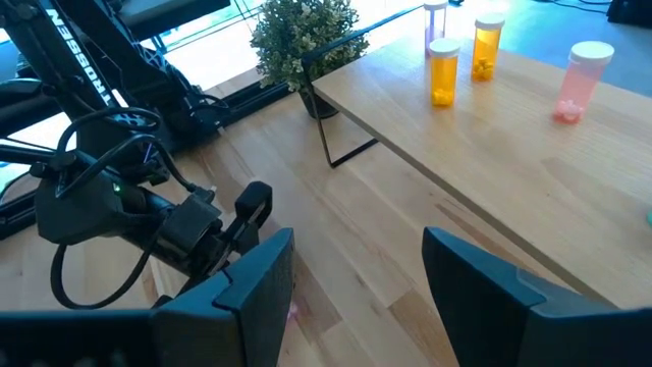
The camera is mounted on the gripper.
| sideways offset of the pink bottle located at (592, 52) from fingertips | Right: 18.2 centimeters |
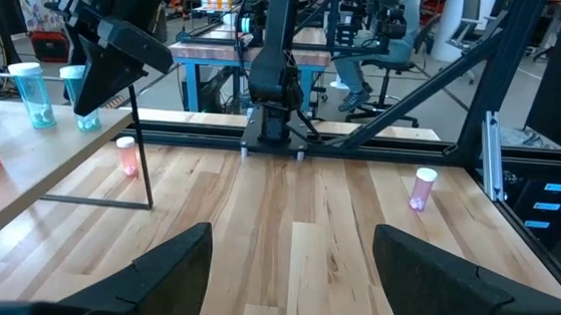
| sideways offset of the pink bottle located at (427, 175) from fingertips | Right: 21.3 centimeters |
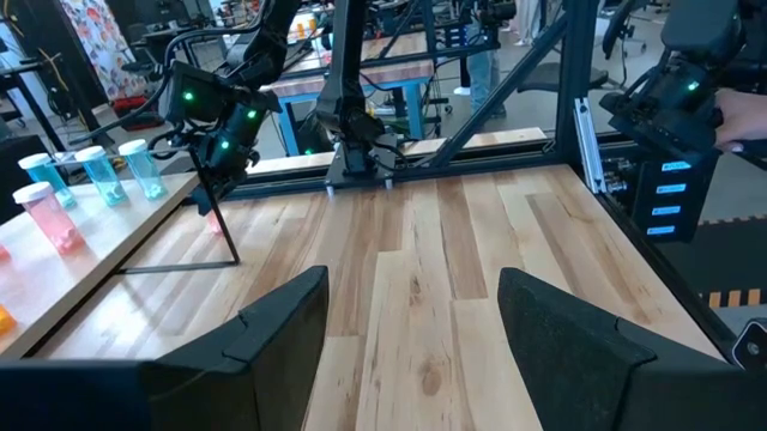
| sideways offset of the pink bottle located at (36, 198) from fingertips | Left: 31.7 centimeters |
